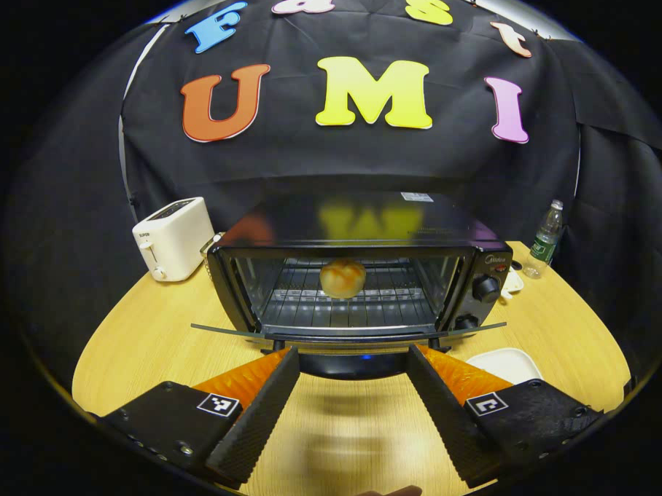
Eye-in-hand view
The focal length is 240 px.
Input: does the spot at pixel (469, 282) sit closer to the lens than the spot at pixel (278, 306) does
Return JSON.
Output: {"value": true}
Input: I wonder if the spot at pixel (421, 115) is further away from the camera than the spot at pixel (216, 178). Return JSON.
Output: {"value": false}
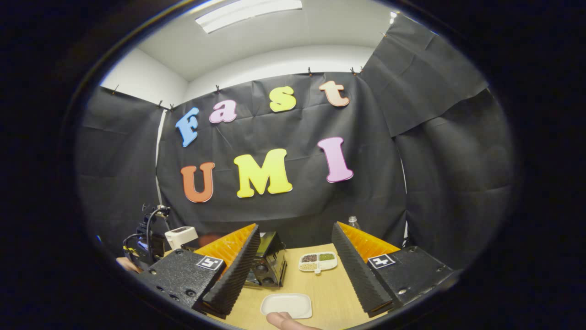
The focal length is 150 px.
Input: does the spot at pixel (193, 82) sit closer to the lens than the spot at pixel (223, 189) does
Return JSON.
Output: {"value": false}
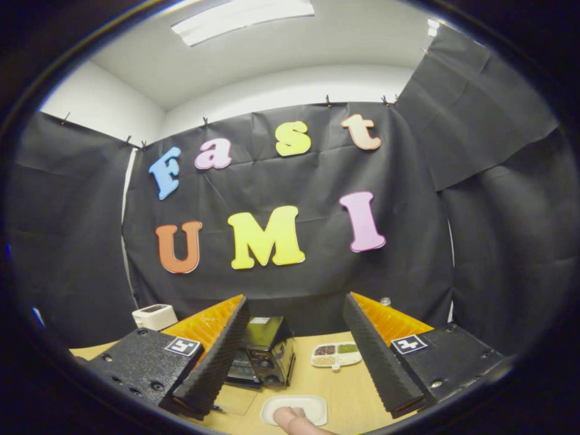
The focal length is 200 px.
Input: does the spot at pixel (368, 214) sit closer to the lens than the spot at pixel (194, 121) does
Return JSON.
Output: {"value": true}
